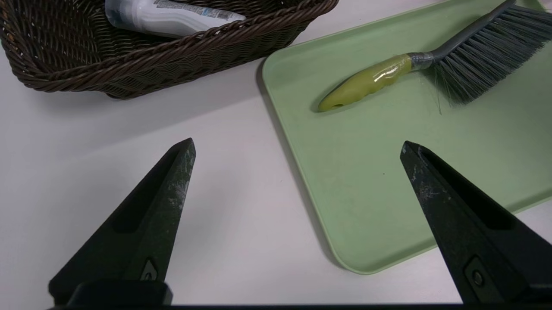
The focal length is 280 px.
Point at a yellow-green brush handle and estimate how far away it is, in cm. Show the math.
Location: (378, 76)
Edges: (319, 106), (411, 60)
Size in the image = sqrt((411 - 319)^2 + (106 - 60)^2) = 103 px
Physical size: about 11.7 cm
Distance = focal length * physical size / size in the image = 280 * 11.7 / 103 = 31.8 cm
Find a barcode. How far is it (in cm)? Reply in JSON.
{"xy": [223, 15], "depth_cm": 29.6}
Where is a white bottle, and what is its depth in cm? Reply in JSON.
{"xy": [161, 17], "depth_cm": 29.7}
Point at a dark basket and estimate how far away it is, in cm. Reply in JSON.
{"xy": [71, 54], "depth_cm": 28.6}
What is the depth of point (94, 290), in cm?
5.8
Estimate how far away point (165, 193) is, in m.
0.090
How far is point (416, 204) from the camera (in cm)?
29.7
